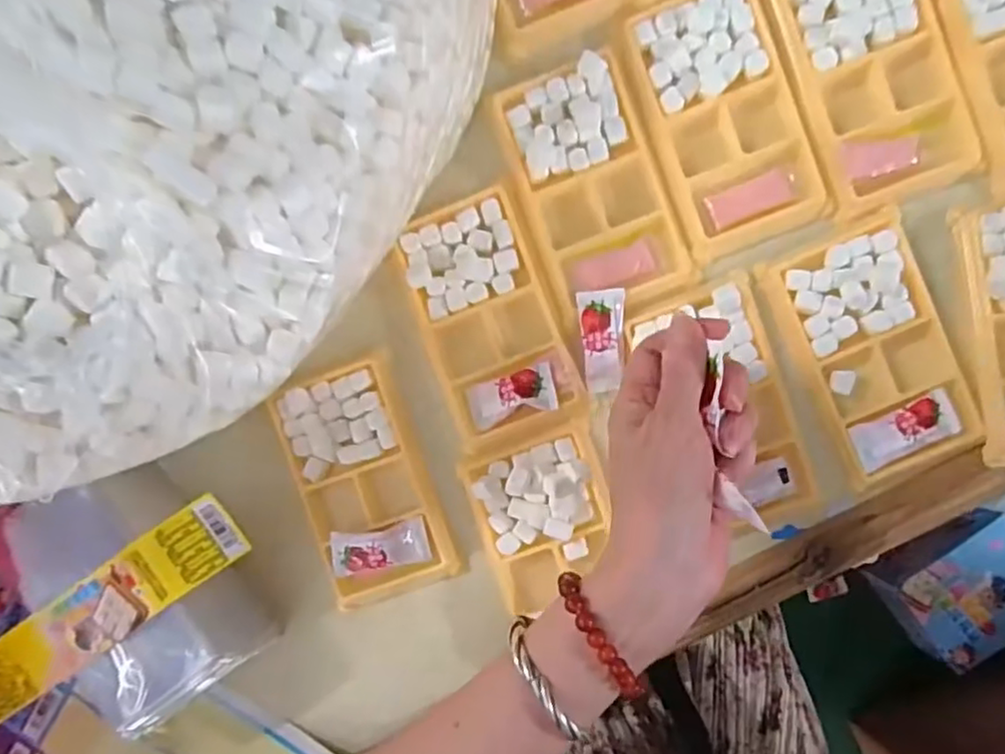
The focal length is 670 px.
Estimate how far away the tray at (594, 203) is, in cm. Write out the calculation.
Opposite edges: (542, 74), (632, 316)
Real size ≈ 14.1 cm
Apparent size = √((632 − 542)² + (316 − 74)²) = 258 px
Depth = focal length × real size / apparent size = 670 × 14.1 / 258 = 36.6 cm
